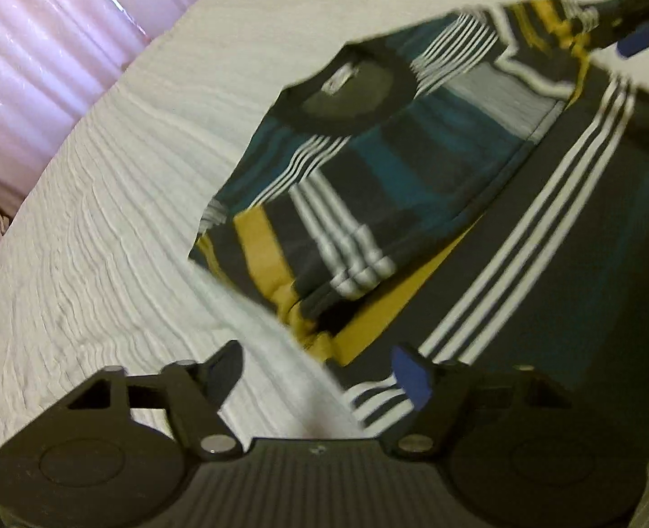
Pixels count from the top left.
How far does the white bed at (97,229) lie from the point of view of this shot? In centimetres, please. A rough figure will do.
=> 44
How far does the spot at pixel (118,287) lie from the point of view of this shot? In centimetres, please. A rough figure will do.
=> 35
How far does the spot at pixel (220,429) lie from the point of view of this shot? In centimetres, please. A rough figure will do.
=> 7
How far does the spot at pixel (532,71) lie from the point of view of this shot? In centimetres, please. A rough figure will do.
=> 26
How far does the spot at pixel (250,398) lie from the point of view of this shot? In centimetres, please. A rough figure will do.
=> 24
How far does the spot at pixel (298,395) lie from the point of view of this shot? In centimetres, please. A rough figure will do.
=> 22
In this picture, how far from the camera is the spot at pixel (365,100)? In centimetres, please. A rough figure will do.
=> 32
